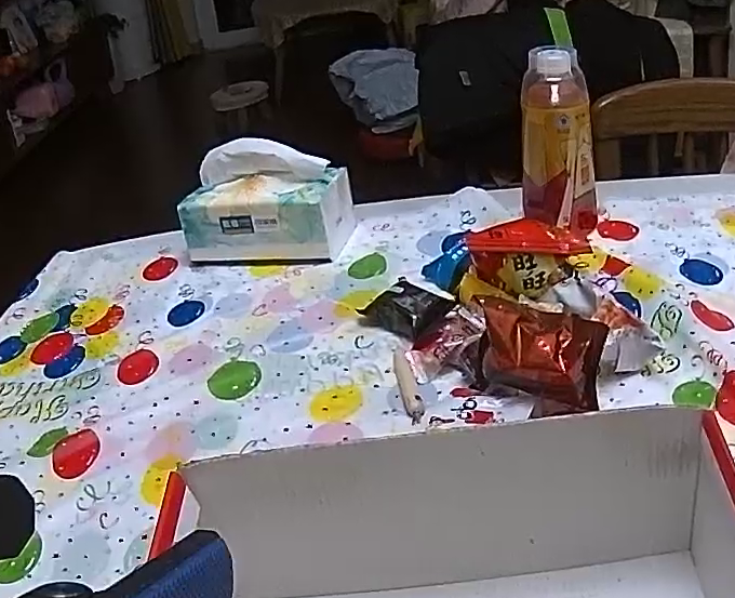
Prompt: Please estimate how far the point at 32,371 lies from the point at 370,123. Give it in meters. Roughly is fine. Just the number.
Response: 2.30

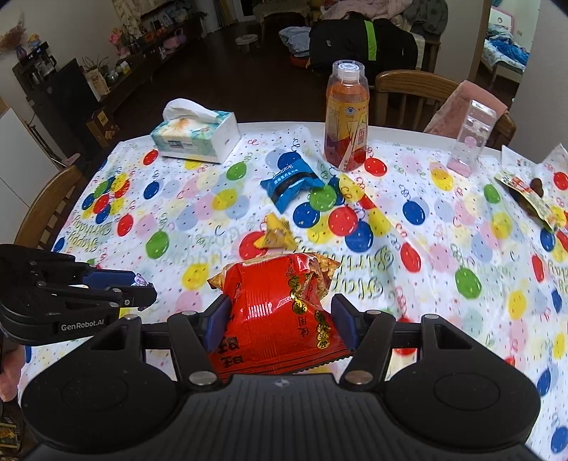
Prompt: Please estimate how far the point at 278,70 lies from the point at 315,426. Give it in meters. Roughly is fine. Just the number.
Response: 2.57

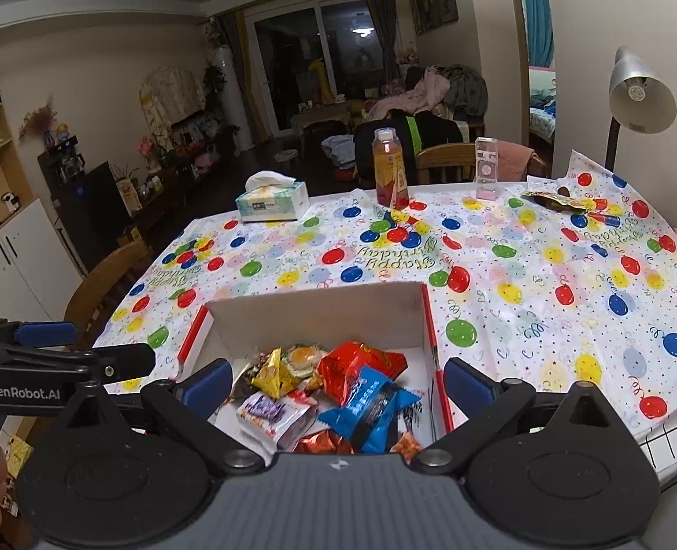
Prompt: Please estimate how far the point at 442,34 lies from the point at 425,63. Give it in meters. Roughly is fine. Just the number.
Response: 1.15

